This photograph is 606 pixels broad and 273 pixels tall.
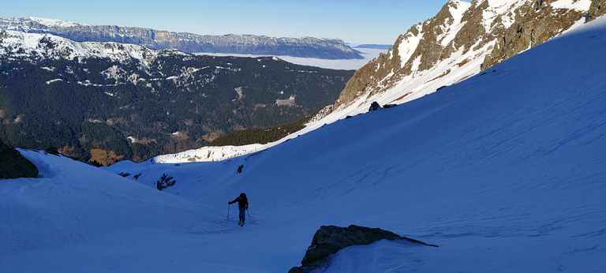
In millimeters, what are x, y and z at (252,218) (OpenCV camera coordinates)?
(-2885, 4630, 18375)

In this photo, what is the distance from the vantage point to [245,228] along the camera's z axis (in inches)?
594

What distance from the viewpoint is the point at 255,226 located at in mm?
16031

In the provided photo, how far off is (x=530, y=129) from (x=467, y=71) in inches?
2818

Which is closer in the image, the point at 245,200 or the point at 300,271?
the point at 300,271

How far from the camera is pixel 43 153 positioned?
18.3 m

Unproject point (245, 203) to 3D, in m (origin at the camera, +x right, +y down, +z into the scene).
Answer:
(-2.76, 3.22, 15.63)

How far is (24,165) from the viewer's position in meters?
13.3

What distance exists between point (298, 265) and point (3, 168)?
495 inches

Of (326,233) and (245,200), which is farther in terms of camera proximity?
(245,200)

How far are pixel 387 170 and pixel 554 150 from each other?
10.1 meters

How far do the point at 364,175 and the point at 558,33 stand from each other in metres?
62.5

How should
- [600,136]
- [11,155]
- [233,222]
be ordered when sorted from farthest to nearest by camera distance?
[233,222], [11,155], [600,136]

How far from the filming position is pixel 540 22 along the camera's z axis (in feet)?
219

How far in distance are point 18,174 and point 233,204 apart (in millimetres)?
17171

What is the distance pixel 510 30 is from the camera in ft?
249

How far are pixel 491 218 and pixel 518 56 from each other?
42.1 metres

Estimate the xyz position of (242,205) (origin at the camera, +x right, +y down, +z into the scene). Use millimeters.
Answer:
(-2894, 3310, 15539)

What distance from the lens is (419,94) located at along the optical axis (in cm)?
7306

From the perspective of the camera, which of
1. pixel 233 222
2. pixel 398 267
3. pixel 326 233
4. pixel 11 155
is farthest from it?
pixel 233 222

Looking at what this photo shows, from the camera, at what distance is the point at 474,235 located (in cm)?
734

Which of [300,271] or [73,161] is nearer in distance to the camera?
[300,271]

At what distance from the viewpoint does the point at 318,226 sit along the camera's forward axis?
13953 millimetres
